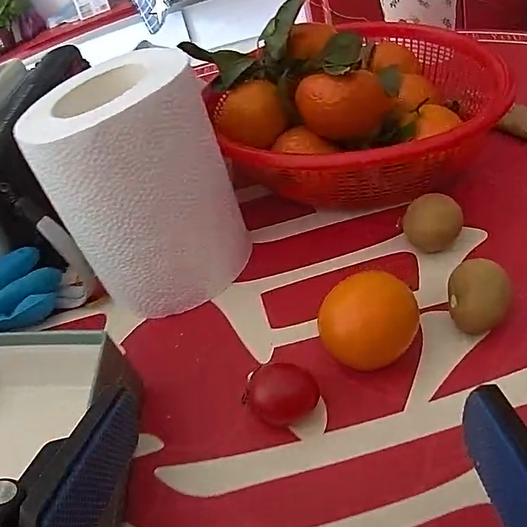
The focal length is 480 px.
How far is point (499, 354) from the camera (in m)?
0.17
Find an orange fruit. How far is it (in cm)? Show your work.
Position in the image: (370, 315)
Edges: (333, 355), (404, 284)
Apparent size = √((404 - 333)² + (355 - 284)²) = 100 px
True size ≈ 3.5 cm
Distance from the camera = focal length · true size / apparent size = 480 · 3.5 / 100 = 16.8 cm
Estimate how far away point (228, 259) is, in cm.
21.5
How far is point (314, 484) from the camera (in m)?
0.15
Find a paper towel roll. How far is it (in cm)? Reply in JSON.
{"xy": [121, 148], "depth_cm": 15.7}
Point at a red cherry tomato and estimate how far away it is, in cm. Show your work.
Position in the image: (282, 393)
Edges: (256, 368), (305, 415)
Apparent size = √((305 - 256)² + (415 - 368)²) = 68 px
True size ≈ 2.3 cm
Distance from the camera = focal length · true size / apparent size = 480 · 2.3 / 68 = 16.2 cm
